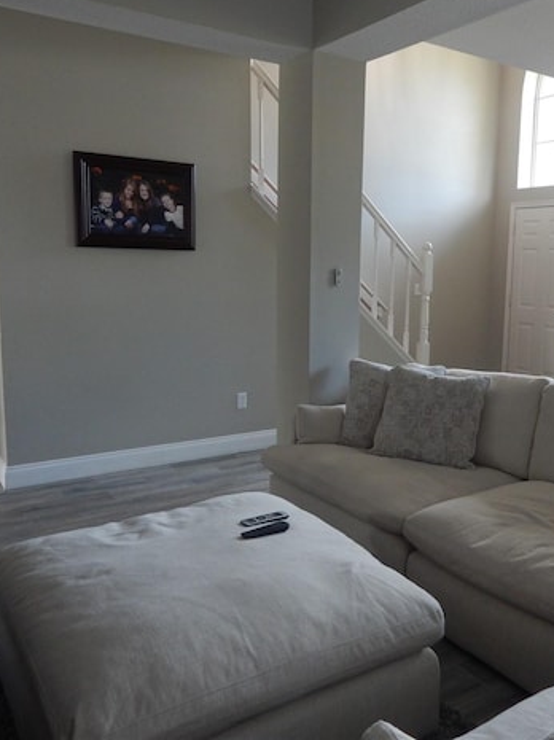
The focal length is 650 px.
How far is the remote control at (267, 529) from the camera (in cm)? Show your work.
Edge pixels: (239, 536), (289, 524)
Real span across the line of sight ≈ 16.2 cm
Span in the image = √((289 - 239)² + (536 - 524)²) = 51 px
Distance from the camera = focal length · real span / span in the image = 650 · 16.2 / 51 = 206.5 cm
